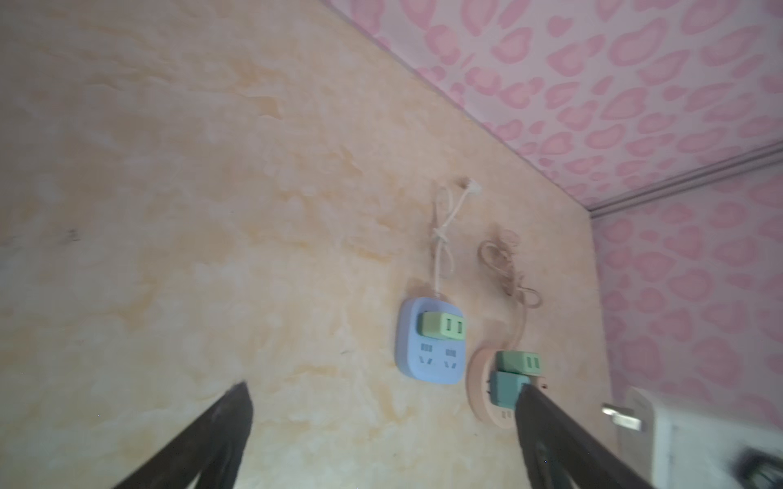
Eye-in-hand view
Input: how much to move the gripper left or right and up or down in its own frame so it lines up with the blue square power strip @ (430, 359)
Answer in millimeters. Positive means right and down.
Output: (66, 190)
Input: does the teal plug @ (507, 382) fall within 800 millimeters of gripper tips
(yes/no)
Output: yes
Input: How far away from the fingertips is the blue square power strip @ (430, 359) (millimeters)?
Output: 275
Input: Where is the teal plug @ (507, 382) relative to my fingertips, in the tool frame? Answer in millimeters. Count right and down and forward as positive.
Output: (174, 235, 189)
